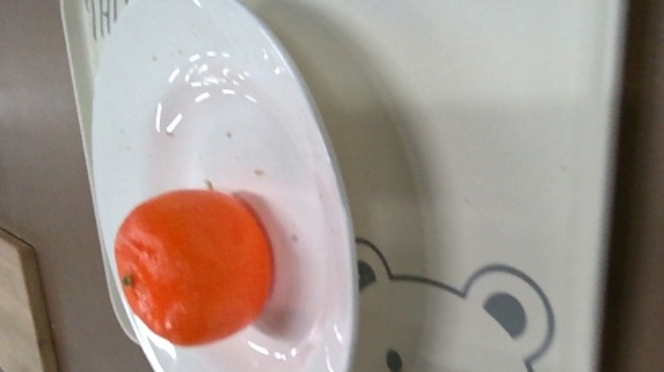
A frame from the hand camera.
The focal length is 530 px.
1. check: width of the orange located at (x=191, y=248) < 2.9 cm?
no
2. Which of the plate located at (x=203, y=106) and the orange located at (x=191, y=248) is at the greater distance from the camera?
The plate is farther.
3. How far is it from the tray located at (x=460, y=69) over to the plate located at (x=203, y=106)? Use centimetres.
They're about 13.7 cm apart.
4. Give the depth of the tray located at (x=460, y=69) relative to the camera. Use centimetres.
17.5 cm, roughly.
